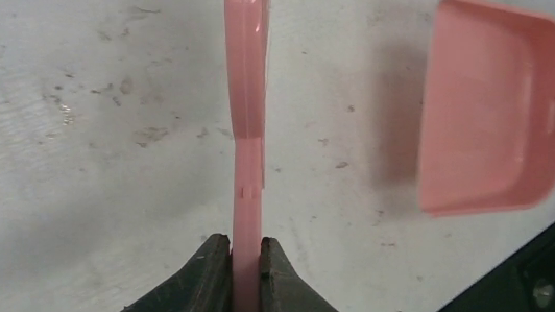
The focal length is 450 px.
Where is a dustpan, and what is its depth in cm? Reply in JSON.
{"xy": [505, 114], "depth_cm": 34.1}
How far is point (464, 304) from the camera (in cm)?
41.2
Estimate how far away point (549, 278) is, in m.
0.46
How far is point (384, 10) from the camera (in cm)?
36.4
